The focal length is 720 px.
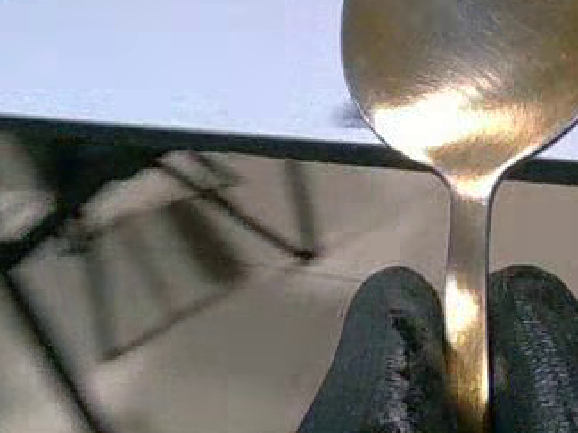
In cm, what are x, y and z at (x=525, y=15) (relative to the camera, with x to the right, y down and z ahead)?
(3.7, -3.1, 10.9)

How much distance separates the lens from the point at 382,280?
93 mm

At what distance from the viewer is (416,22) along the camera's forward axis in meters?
0.117

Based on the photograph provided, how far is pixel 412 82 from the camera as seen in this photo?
0.382ft

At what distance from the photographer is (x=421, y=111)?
0.379ft

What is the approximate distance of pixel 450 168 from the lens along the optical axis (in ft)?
0.365

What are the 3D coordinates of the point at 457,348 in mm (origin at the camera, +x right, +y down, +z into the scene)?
(20, 15, 83)

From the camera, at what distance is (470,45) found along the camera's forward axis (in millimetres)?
112

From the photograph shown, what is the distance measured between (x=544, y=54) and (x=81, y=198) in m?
0.814

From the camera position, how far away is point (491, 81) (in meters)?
0.110

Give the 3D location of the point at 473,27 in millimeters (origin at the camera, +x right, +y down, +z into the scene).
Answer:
(29, -30, 112)

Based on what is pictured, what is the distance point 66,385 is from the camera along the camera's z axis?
0.853 m

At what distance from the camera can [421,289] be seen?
0.089 m
